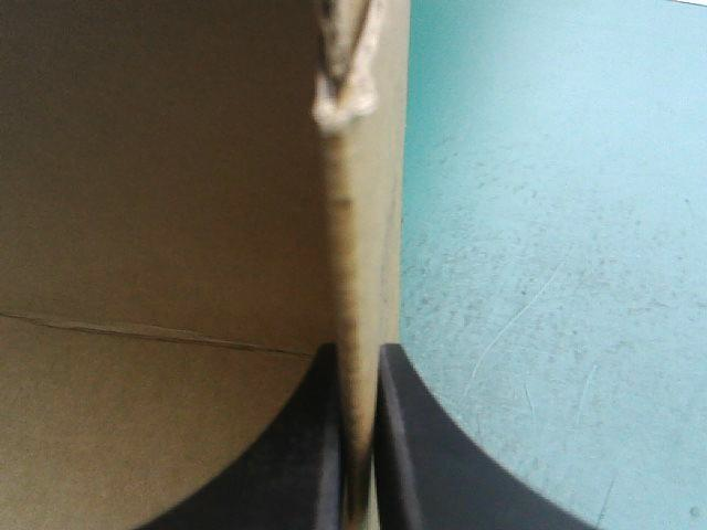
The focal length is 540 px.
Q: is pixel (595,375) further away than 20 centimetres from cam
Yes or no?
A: Yes
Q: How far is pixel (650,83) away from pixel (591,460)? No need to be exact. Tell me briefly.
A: Around 27 centimetres, point to point.
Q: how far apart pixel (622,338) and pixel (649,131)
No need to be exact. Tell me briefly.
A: Close to 15 centimetres.
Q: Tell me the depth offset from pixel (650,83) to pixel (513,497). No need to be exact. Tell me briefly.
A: Looks like -31 centimetres.
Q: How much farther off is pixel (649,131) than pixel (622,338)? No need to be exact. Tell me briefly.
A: My estimate is 8 centimetres.
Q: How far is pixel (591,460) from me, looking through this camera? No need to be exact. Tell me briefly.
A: I'd say 24 centimetres.
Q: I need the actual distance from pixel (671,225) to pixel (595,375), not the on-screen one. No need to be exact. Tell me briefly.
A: Close to 11 centimetres.
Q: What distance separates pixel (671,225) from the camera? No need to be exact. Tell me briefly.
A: The depth is 31 centimetres.
